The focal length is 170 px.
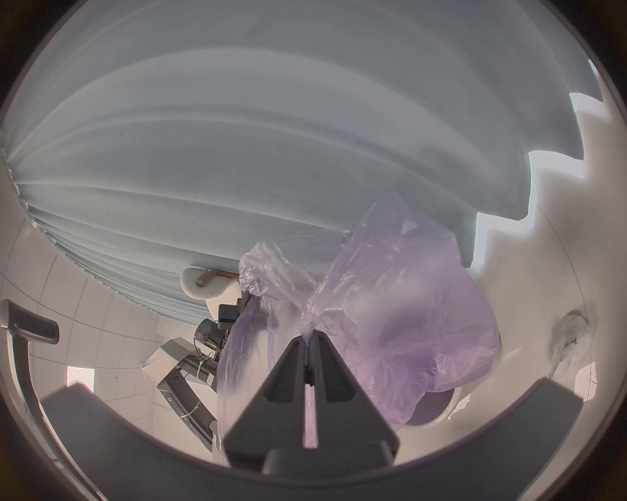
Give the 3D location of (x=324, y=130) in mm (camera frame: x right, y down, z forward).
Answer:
(17, -171, 209)

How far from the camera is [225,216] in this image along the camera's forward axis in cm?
36.0

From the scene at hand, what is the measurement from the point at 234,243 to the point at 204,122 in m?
0.262

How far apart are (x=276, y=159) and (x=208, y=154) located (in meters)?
0.104

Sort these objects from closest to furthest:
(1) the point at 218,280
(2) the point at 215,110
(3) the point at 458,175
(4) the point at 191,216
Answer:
1. (2) the point at 215,110
2. (3) the point at 458,175
3. (4) the point at 191,216
4. (1) the point at 218,280

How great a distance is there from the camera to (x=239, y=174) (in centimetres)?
21.5

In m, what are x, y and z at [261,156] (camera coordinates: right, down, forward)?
(-0.073, -0.135, 0.217)

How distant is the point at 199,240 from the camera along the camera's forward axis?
363 mm

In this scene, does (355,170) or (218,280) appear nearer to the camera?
(355,170)

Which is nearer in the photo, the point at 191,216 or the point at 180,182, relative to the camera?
the point at 180,182

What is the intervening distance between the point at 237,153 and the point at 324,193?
0.140 m

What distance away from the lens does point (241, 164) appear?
21.4cm

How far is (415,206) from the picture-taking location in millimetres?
263

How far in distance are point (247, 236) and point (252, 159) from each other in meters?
0.206

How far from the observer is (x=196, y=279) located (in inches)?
17.32

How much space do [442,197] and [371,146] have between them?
0.584 feet

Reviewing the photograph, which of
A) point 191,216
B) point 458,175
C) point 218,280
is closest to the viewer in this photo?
point 458,175

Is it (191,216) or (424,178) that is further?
(191,216)

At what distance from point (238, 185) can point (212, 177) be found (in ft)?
0.138

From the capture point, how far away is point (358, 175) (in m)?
0.241

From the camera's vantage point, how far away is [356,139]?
215 millimetres

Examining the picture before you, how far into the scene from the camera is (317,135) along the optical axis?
0.217 m

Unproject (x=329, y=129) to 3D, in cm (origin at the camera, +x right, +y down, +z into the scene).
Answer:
(2.3, -17.2, 20.6)
